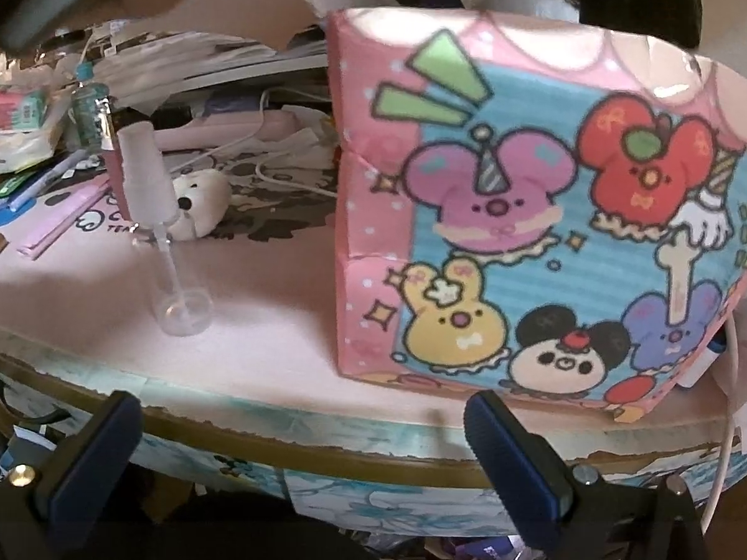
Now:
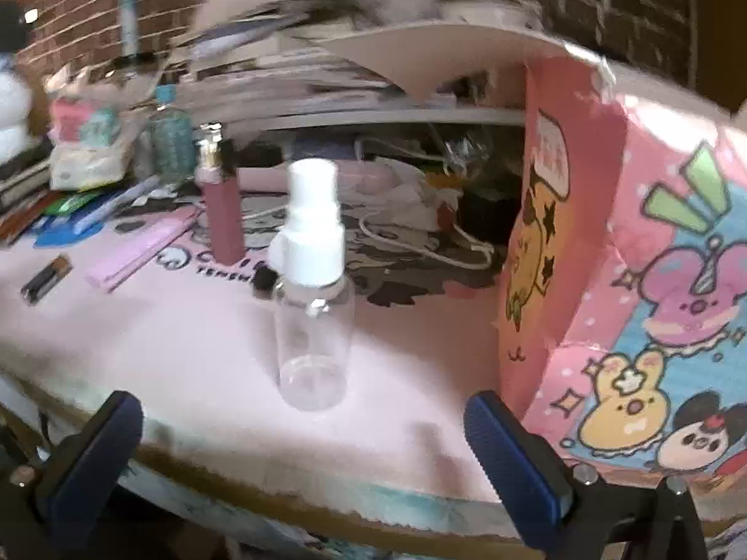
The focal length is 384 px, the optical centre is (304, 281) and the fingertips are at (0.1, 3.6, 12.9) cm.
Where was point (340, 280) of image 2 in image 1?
[175, 217]
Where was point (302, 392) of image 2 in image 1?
[173, 322]
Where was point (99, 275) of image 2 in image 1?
[26, 245]
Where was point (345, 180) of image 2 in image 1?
[245, 130]
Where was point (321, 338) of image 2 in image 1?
[182, 273]
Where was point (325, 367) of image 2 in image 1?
[192, 298]
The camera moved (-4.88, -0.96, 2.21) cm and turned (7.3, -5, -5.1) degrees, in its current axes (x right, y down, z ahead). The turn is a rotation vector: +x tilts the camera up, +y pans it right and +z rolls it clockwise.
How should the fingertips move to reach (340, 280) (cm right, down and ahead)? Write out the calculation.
Match in image 1: (175, 217)
Lens distortion: small
Without the rotation = (175, 217) rotated by (-7.3, 5, 5.1) degrees = (217, 258)
Parallax in x = 217 − 340 = -123 px
Pixels from centre = 217 − 304 = -87 px
Depth = (focal length × move right − pixels from centre × move ahead) / parallax = (384 × (-4.88) − (-87) × 2.21) / (-123) = (-1873.92 − (-192.27)) / (-123) = -1681.65 / (-123) = 13.7 cm
Right of the camera = (x − centre x) × depth / focal length = (340 − 304) × 13.7 / 384 = 1.3 cm
Down from the camera = (y − centre y) × depth / focal length = (280 − 281) × 13.7 / 384 = 0.0 cm
Offset = (right, down, depth) − fingertips = (1.3, 0.0, 13.7) − (0.1, 3.6, 12.9) = (1.2, -3.6, 0.8) cm
Between the fingers? no
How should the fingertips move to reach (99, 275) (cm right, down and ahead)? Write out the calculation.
Match in image 1: (26, 245)
Lens distortion: too large to triangulate
Estimated depth ≈ 23.2 cm
Right of the camera ≈ -13.8 cm
Down from the camera ≈ -0.4 cm
Offset = (right, down, depth) − fingertips = (-13.8, -0.4, 23.2) − (0.1, 3.6, 12.9) = (-13.9, -4.0, 10.3) cm
Between the fingers? no
